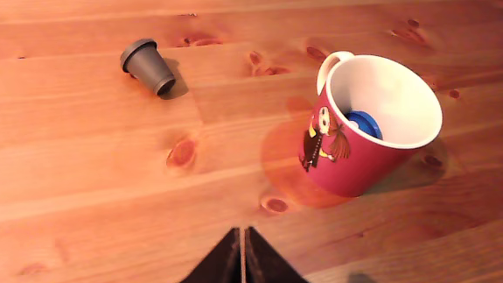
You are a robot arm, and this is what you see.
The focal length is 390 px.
1. Is it false that the cup at pixel (342, 158) is smaller than the small grey tapered coffee capsule at pixel (142, 60) in real life?
yes
2. If a short strip of tape had to go all the way around its width, which is it more likely to reach around, the small grey tapered coffee capsule at pixel (142, 60) or the cup at pixel (342, 158)?
the small grey tapered coffee capsule
3. Reading the picture as a north-up map, is the small grey tapered coffee capsule at pixel (142, 60) further south than the cup at pixel (342, 158)?
no
4. Which side of the frame should the arm head for if it wants to touch the small grey tapered coffee capsule at pixel (142, 60): left or right?
left
5. When pixel columns are numbered from the right, which object has the smaller column index, the small grey tapered coffee capsule at pixel (142, 60) or the cup at pixel (342, 158)?
the cup
6. Suppose the picture is rotated 270 degrees clockwise. Is the cup at pixel (342, 158) then in the bottom or top half?
top
